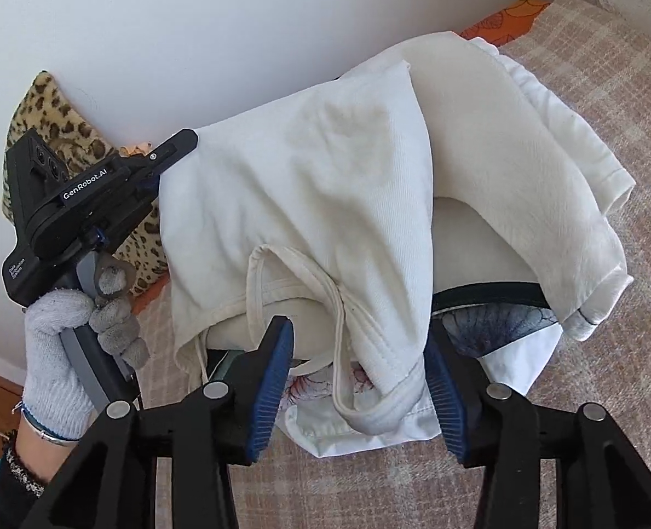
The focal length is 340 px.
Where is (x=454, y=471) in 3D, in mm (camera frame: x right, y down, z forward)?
(55, 94, 122)

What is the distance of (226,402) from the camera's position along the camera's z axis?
7.6cm

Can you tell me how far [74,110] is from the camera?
30.4 centimetres

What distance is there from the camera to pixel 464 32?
25.6cm

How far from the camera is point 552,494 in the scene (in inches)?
3.51

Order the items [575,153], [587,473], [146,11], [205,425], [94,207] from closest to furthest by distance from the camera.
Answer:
1. [587,473]
2. [205,425]
3. [575,153]
4. [94,207]
5. [146,11]

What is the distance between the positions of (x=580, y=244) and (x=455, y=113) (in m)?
0.08

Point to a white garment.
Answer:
(542, 158)

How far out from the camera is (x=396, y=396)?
0.10 metres

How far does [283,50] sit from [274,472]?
39.5cm

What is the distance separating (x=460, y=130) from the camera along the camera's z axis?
0.12m

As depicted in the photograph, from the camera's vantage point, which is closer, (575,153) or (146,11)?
(575,153)

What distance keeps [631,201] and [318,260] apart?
157 millimetres

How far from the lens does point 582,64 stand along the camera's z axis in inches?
5.79

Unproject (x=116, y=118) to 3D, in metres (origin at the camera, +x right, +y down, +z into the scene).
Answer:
(-0.286, -0.189, 0.359)

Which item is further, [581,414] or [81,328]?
[81,328]

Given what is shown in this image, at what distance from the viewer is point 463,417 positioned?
69 mm

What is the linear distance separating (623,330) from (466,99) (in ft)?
0.40
